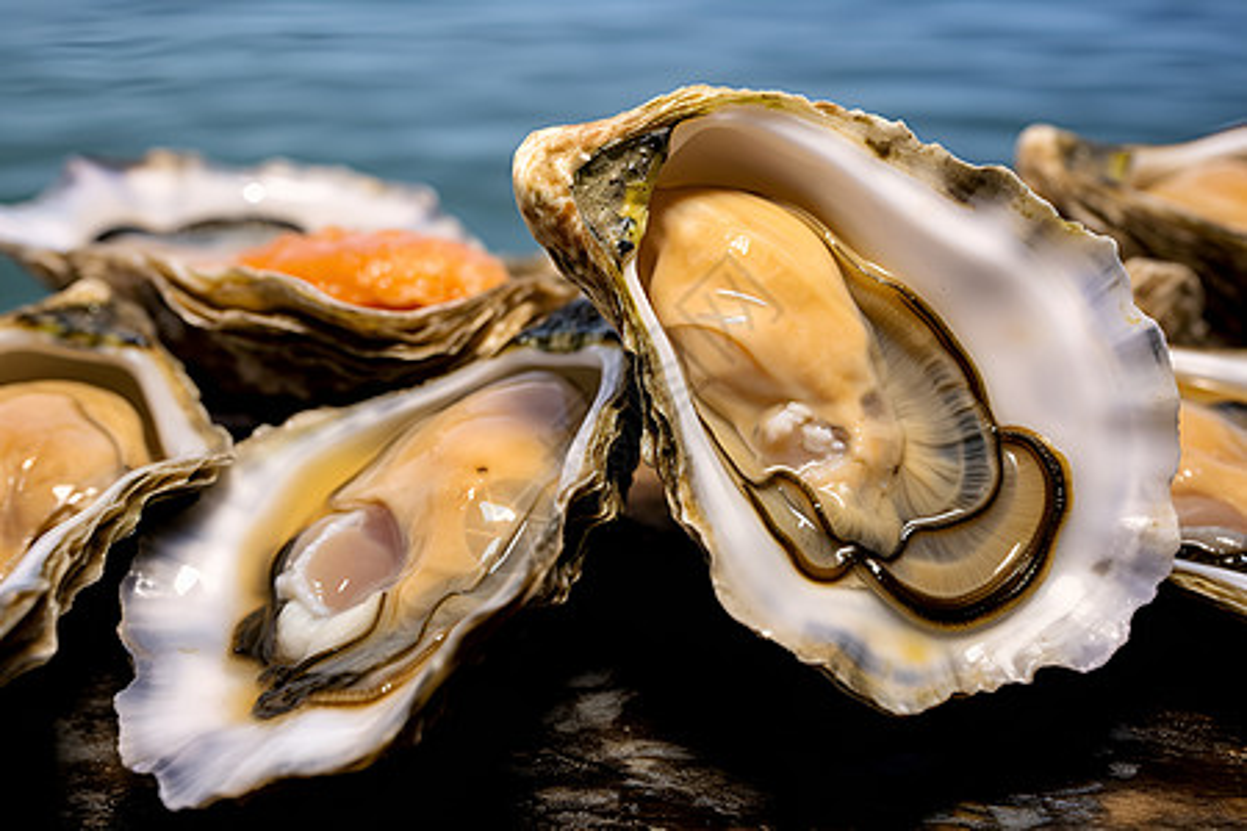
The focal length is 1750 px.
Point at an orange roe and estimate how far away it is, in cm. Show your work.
Position in the image: (381, 267)
Opposite edges: (239, 256), (505, 275)
Size in pixels = √((505 − 239)² + (275 − 256)²) = 267 px
Actual size ≈ 4.4 cm
Depth = focal length × actual size ÷ size in pixels = 1750 × 4.4 ÷ 267 = 28.8 cm
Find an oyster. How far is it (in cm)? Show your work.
Position in the image: (871, 386)
Opposite edges: (605, 120), (1126, 635)
Size in pixels = √((1126 − 605)² + (635 − 120)²) = 733 px
Actual size ≈ 8.9 cm
Depth = focal length × actual size ÷ size in pixels = 1750 × 8.9 ÷ 733 = 21.2 cm
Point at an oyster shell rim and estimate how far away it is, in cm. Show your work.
Position in the image: (885, 142)
Opposite edges: (530, 137), (1173, 535)
Size in pixels = √((1173 − 530)² + (535 − 137)²) = 756 px
Actual size ≈ 9.1 cm
Depth = focal length × actual size ÷ size in pixels = 1750 × 9.1 ÷ 756 = 21.1 cm
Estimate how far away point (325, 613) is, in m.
0.218
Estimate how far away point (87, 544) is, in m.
0.208
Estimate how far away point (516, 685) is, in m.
0.218
